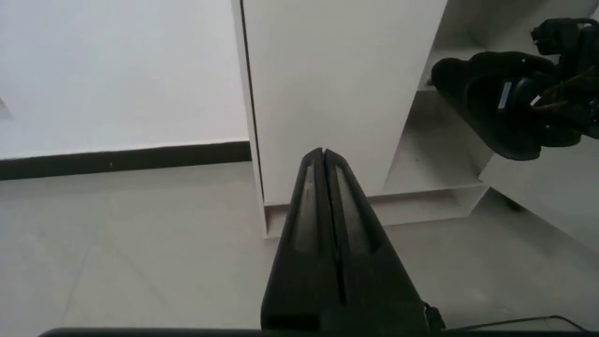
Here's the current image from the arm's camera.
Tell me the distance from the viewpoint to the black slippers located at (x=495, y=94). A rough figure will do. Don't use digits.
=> thirty-five centimetres
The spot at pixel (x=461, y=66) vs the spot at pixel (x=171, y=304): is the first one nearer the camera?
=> yes
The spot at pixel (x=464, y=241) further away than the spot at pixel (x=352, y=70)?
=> yes
